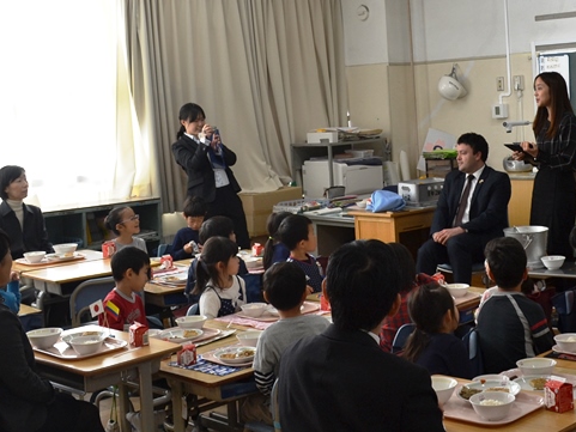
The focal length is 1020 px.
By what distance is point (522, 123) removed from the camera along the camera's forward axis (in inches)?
297

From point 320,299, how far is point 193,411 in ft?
2.64

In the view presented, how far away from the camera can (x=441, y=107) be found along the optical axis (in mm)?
8886

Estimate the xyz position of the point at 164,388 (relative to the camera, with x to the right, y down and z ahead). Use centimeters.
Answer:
(-50, 70, 422)

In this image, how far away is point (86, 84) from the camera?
7.94 m

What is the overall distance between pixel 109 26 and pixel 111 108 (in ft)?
2.05

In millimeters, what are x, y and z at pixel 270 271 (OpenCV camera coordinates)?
(-63, 198, 3678)

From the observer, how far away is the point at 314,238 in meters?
5.16

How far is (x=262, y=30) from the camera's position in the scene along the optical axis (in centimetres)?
889

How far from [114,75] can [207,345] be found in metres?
4.47

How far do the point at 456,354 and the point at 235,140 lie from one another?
5581 mm

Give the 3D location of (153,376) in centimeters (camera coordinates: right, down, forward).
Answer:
(-49, 59, 382)

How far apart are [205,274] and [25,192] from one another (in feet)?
7.46

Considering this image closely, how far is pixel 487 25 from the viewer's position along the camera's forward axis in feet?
27.4

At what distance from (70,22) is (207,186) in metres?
1.72

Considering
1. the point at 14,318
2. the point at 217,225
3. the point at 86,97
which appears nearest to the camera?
the point at 14,318

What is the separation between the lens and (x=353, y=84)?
9358 millimetres

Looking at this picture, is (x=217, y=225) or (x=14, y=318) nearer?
(x=14, y=318)

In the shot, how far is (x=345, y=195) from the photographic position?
8.44m

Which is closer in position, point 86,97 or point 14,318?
point 14,318

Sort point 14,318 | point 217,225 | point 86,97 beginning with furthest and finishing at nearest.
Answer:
point 86,97
point 217,225
point 14,318

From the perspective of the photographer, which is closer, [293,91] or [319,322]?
[319,322]

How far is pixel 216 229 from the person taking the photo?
5673mm
